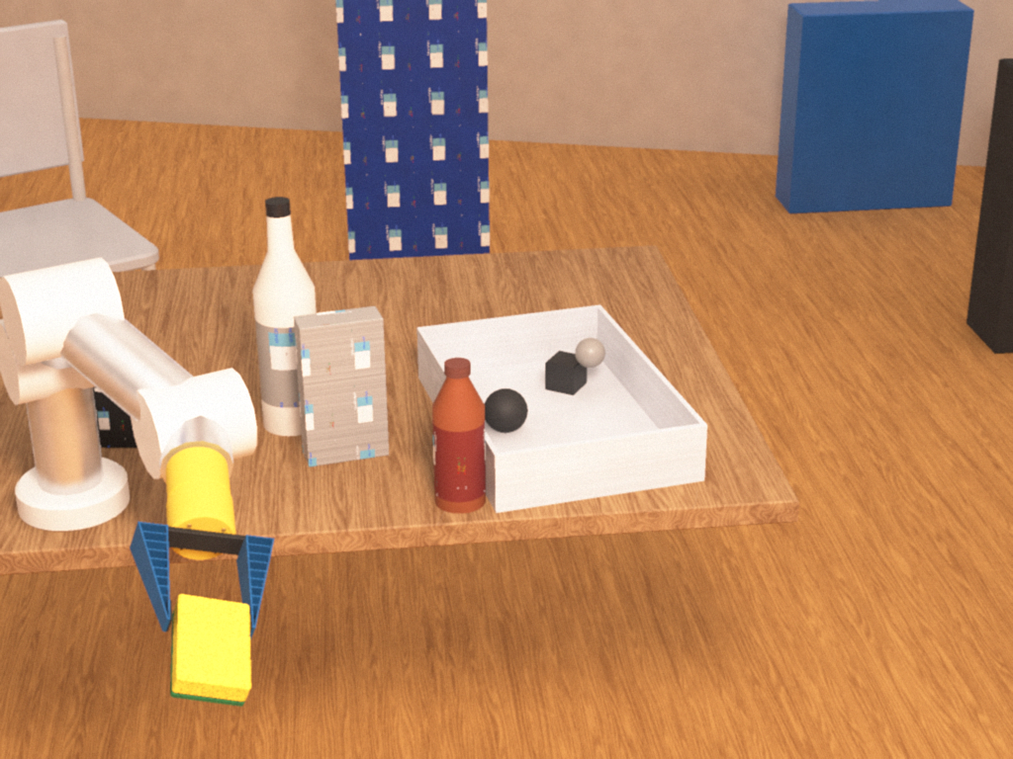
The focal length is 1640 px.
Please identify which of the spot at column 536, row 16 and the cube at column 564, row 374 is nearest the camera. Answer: The cube at column 564, row 374
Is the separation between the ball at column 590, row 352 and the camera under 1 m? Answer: No
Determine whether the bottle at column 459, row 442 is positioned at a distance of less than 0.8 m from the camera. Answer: No
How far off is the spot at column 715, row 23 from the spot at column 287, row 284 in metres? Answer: 3.47 m
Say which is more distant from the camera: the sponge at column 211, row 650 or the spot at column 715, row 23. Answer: The spot at column 715, row 23
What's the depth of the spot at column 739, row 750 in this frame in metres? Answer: 2.58 m
